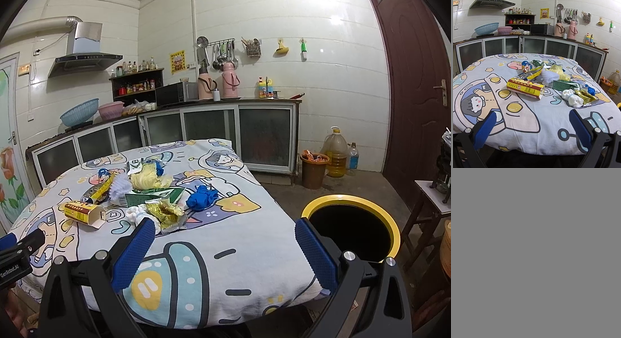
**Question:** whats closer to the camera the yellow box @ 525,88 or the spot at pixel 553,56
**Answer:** The yellow box @ 525,88.

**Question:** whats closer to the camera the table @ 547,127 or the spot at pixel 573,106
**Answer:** The table @ 547,127.

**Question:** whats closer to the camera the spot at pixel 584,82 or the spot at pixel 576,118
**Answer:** The spot at pixel 576,118.

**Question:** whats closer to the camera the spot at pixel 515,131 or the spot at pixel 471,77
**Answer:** The spot at pixel 515,131.

